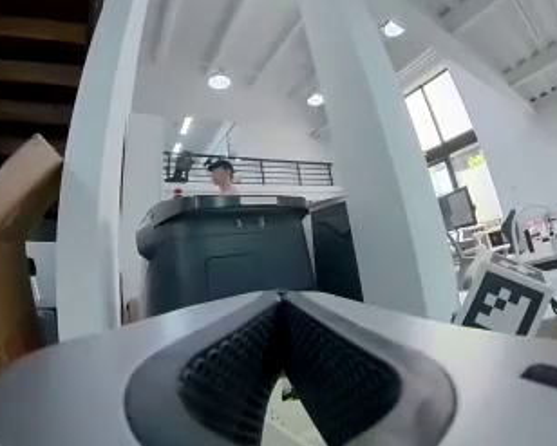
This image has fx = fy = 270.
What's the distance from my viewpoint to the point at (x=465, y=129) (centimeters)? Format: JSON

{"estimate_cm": 467.5}

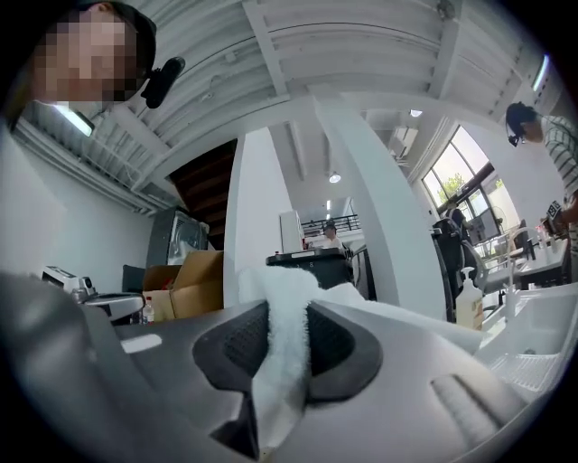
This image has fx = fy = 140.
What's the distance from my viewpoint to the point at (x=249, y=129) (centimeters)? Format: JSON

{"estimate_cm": 125.8}

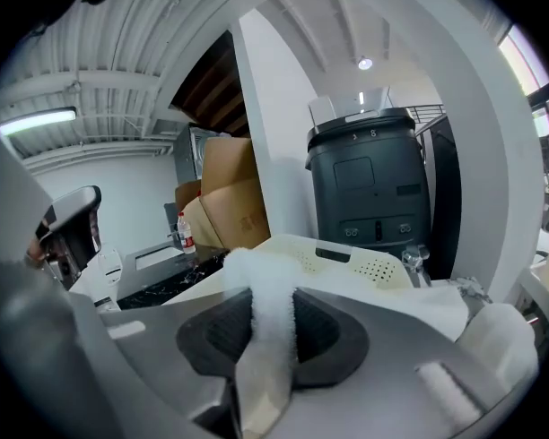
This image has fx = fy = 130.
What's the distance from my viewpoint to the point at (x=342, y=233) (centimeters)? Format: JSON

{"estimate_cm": 59.6}

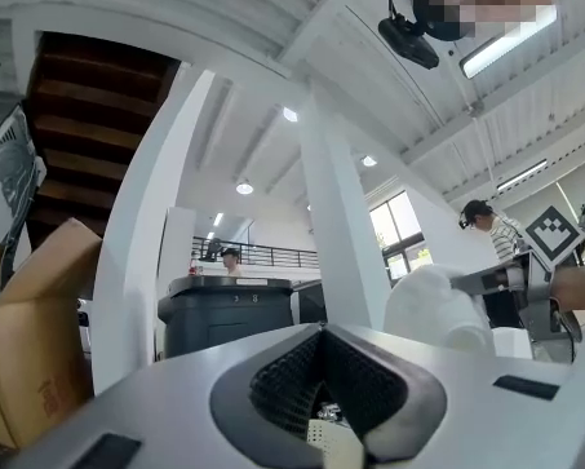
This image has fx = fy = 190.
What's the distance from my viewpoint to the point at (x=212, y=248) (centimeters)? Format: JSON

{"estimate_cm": 612.2}

